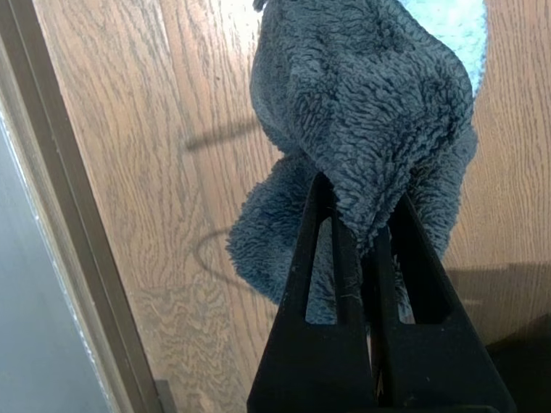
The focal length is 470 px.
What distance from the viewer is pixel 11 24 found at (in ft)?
1.38

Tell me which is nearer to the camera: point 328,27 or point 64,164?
point 328,27

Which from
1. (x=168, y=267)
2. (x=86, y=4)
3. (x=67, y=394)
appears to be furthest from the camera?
(x=168, y=267)

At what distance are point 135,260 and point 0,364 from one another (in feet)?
0.59

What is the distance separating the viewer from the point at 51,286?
0.48 meters

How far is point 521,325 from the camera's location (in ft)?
1.80

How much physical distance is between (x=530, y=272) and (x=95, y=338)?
49.1 cm

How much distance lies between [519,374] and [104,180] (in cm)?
47.9

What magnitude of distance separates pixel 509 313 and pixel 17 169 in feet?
1.78

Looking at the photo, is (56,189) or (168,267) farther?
(168,267)

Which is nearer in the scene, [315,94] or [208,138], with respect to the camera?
[315,94]

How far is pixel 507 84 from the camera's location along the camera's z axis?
1.431 ft

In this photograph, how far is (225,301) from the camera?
577mm

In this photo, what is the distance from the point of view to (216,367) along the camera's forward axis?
623 mm

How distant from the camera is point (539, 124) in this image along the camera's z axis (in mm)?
449

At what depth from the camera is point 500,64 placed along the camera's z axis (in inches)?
16.90

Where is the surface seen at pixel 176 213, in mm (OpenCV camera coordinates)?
(-107, 8, 532)

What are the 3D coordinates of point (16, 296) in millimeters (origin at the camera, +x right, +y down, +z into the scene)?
(-223, 79, 431)

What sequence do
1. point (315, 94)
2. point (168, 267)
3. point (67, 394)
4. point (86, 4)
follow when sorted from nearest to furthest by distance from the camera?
point (315, 94), point (86, 4), point (67, 394), point (168, 267)

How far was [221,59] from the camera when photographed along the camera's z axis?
0.46m

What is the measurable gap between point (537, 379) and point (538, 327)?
129 mm

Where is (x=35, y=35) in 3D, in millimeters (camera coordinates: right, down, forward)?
(-217, -156, 450)

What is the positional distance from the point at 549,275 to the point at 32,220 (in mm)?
545
